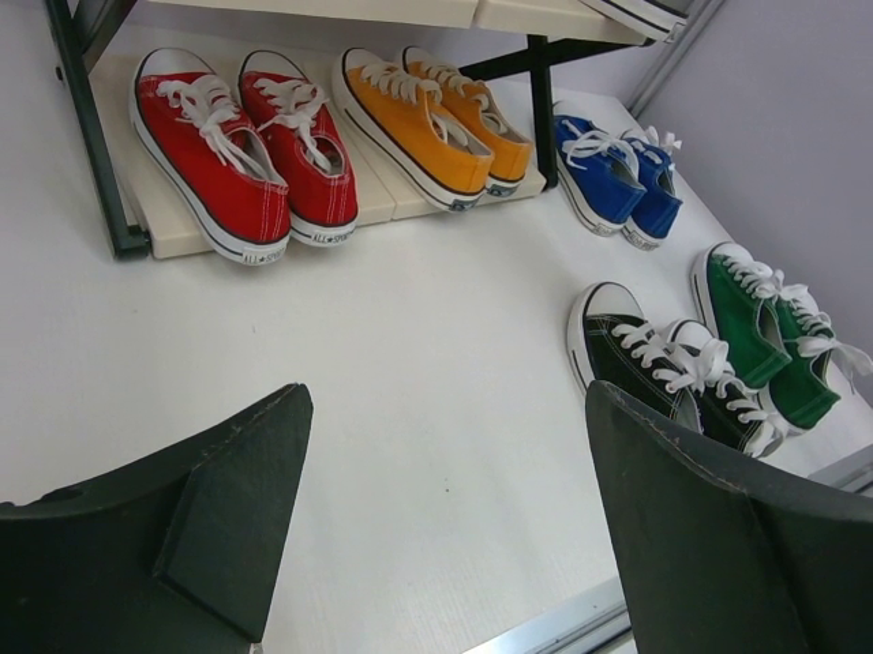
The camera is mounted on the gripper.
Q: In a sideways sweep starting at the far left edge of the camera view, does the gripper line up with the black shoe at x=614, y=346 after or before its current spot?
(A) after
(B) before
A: A
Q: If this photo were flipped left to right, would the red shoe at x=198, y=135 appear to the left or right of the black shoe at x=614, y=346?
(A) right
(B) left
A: A
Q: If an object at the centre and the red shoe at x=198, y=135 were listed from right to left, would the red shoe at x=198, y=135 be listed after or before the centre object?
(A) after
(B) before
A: A
